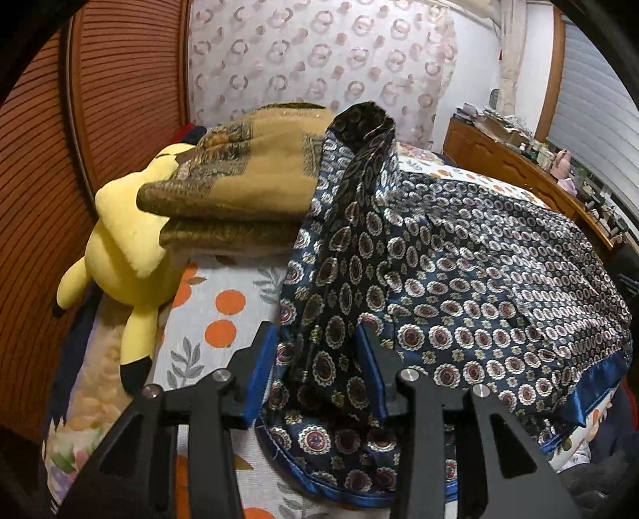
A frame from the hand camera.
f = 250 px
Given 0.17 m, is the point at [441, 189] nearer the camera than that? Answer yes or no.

no

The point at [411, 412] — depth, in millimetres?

approximately 62 mm

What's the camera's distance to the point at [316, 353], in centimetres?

approximately 11.4 cm

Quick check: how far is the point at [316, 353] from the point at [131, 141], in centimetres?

approximately 86.8 cm

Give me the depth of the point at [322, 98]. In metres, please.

approximately 1.658 m

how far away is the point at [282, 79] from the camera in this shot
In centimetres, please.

approximately 151.1 cm

